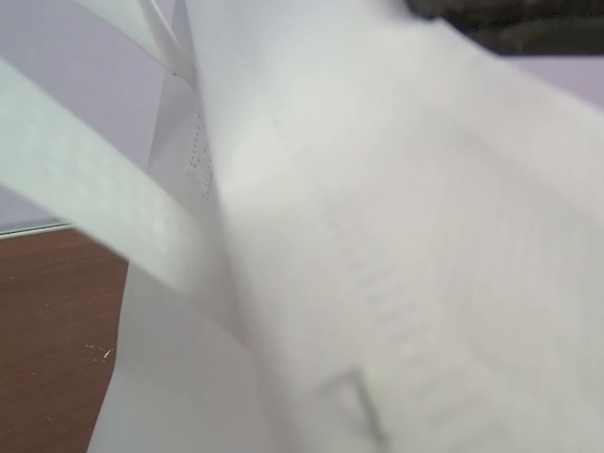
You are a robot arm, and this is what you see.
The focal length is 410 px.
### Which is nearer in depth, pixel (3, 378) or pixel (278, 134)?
pixel (278, 134)

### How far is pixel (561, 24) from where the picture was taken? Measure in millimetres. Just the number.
58

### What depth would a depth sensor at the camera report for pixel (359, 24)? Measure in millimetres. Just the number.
79

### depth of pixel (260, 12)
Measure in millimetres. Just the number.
80

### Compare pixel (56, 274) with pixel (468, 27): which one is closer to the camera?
pixel (468, 27)

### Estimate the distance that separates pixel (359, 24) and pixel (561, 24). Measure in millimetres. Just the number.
34

